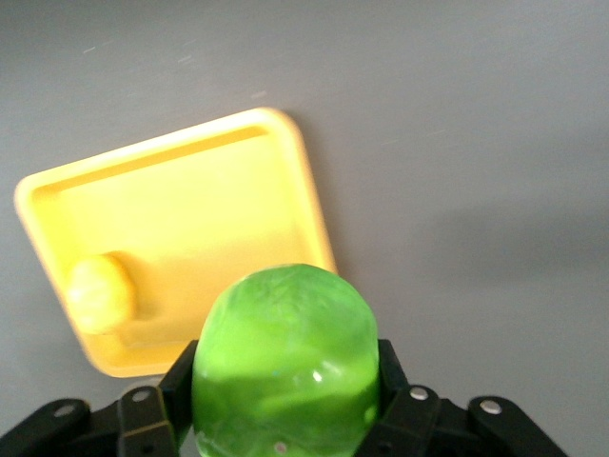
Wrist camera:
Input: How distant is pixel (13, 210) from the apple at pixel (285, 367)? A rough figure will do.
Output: Approx. 47 centimetres.
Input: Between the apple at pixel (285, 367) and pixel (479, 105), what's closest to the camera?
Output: The apple at pixel (285, 367).
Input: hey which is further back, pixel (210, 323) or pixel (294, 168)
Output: Pixel (294, 168).
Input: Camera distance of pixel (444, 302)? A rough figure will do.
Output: Approx. 38 centimetres.
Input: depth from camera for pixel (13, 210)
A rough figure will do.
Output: Approx. 43 centimetres.
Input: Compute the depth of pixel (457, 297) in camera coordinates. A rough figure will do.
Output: Approx. 37 centimetres.
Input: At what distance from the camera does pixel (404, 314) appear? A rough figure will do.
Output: Approx. 39 centimetres.
